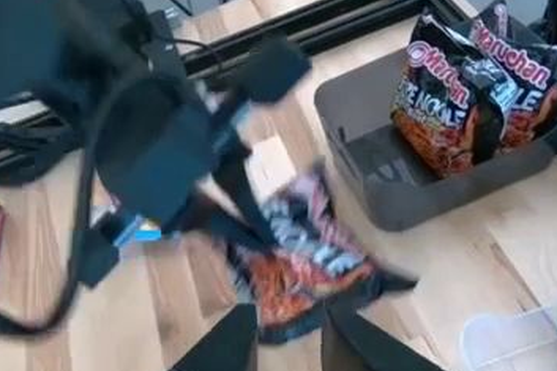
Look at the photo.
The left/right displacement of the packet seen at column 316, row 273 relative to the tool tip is 3.6 centimeters to the right.
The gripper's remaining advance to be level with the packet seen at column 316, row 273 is 20.6 centimeters.
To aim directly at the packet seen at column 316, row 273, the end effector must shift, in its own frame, down.
